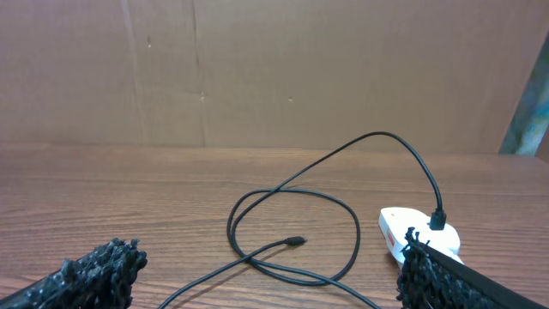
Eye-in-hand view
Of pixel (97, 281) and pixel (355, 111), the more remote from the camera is pixel (355, 111).
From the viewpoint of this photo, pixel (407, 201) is 44.9 cm away.
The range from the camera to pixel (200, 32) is 55.8 cm.
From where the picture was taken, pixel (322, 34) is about 54.4 cm away.
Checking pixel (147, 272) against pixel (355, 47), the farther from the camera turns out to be pixel (355, 47).
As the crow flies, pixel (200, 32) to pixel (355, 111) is 36.1 cm.
